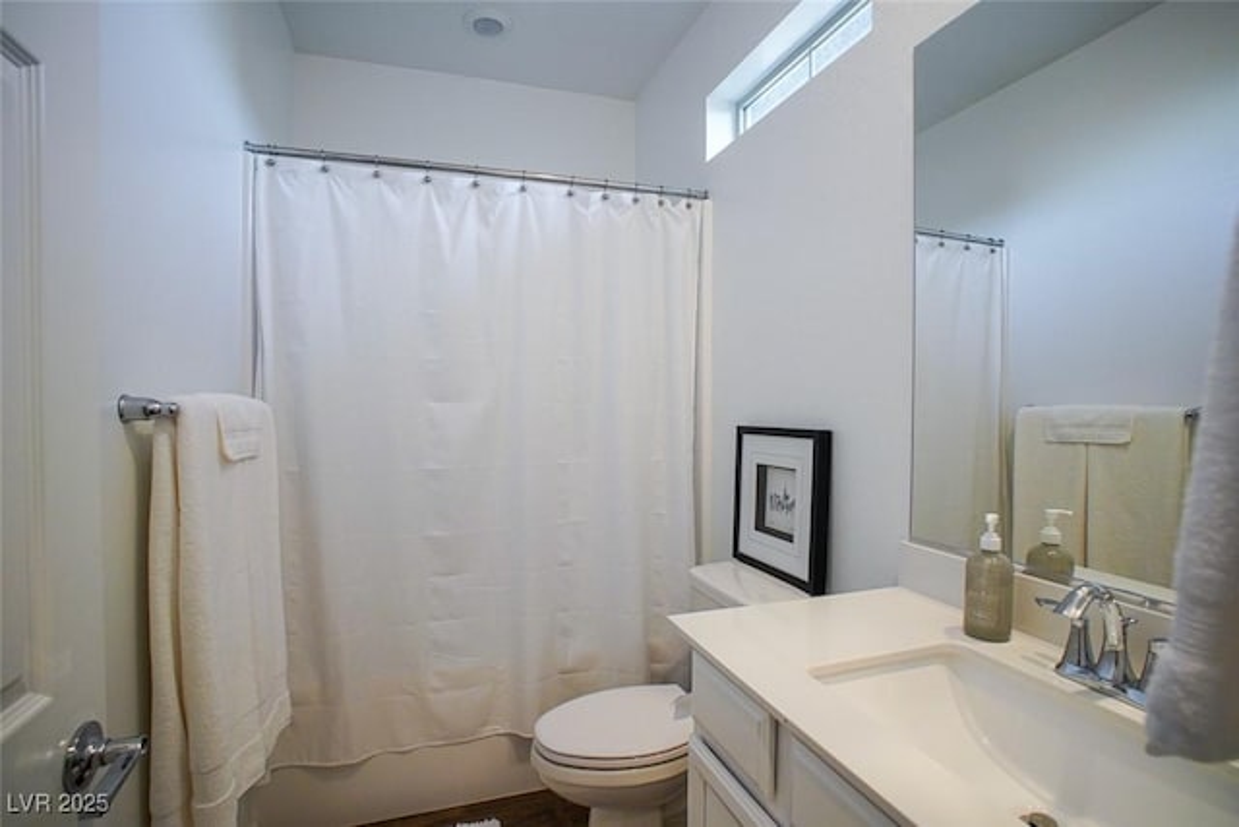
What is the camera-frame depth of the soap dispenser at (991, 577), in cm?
88.5
